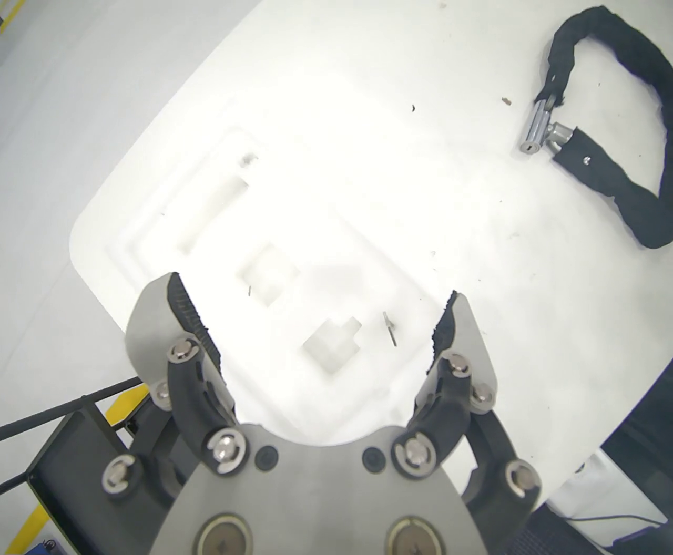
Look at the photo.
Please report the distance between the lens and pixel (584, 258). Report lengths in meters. 0.220 meters.
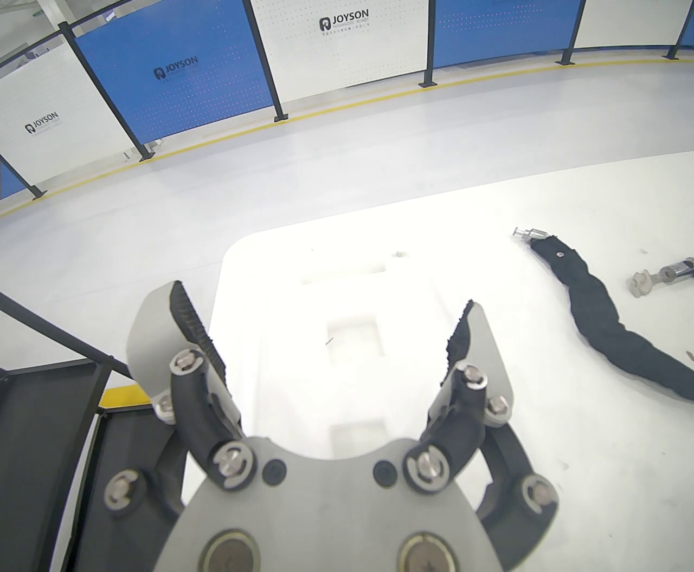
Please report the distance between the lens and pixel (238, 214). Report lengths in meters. 1.581 meters.
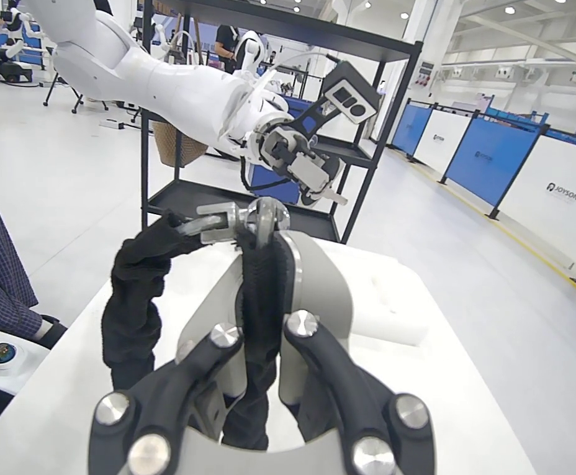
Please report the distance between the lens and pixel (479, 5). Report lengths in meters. 4.929 meters.
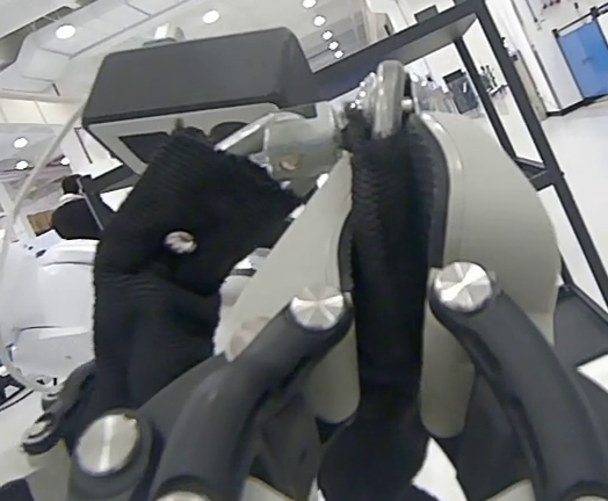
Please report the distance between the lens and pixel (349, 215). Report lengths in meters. 0.103 meters.
